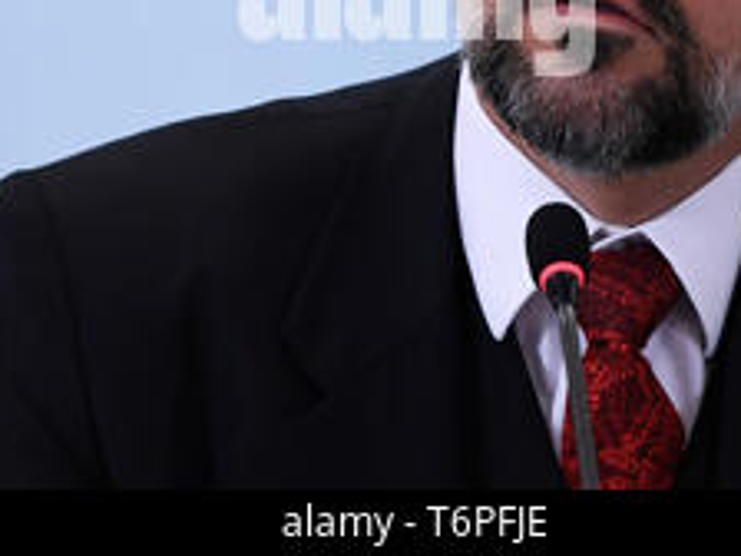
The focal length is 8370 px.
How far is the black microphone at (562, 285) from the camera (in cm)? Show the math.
Opposite edges: (567, 203), (578, 485)
Real span parallel to the image plane: about 9.8 cm
Span in the image = sqrt((578 - 567)^2 + (485 - 203)^2) = 282 px
Depth = focal length * real span / span in the image = 8370 * 9.8 / 282 = 290.9 cm
